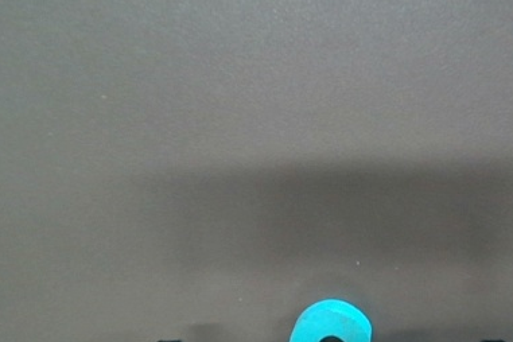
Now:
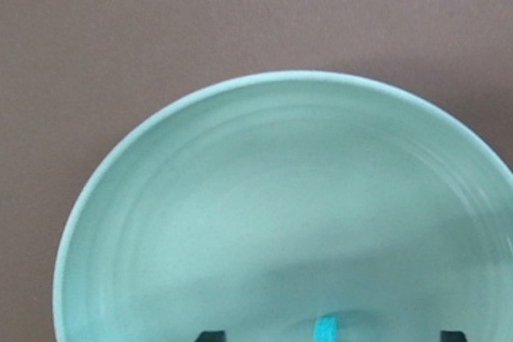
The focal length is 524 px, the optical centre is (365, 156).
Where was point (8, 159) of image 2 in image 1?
out of view
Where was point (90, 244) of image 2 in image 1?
out of view
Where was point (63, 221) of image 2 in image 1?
out of view
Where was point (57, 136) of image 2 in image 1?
out of view
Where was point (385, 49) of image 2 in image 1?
out of view
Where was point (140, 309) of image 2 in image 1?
out of view
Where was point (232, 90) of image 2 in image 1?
out of view
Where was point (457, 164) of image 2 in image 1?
out of view
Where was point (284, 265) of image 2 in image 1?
out of view
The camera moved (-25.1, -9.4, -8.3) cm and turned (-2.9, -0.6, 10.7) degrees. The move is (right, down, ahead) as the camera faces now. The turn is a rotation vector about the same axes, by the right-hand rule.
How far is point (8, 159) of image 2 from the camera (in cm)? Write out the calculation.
In image 1: out of view, so can't triangulate
Depth ≈ 21.5 cm
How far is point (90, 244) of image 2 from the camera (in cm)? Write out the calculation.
In image 1: out of view, so can't triangulate
Depth ≈ 20.4 cm
